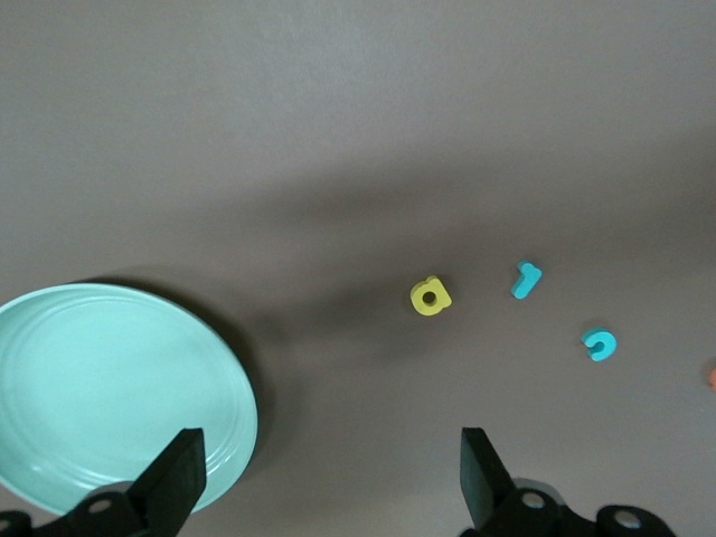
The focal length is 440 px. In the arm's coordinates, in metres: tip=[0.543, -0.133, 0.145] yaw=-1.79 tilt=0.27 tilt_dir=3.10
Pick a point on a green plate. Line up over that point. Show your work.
Green plate: pixel (106, 398)
Where the gripper would land: (335, 288)
Offset right in the picture ~ -0.171 m
Offset up in the picture ~ -0.078 m
Picture right, in the arm's axes = (cos(yaw), sin(yaw)) = (cos(-1.79), sin(-1.79)) = (-0.217, -0.976)
Picture up, in the arm's axes = (-sin(yaw), cos(yaw)) = (0.976, -0.217)
Move = offset right * picture right + offset up * picture up = -0.171 * (-0.217, -0.976) + (-0.078) * (0.976, -0.217) = (-0.039, 0.184) m
Target = tip + move = (0.543, -0.133) + (-0.039, 0.184) = (0.504, 0.051) m
Distance to move = sqrt((-0.039)**2 + 0.184**2) = 0.188 m
Lined up already (within 0.02 m)? 0.188 >= 0.02, so no
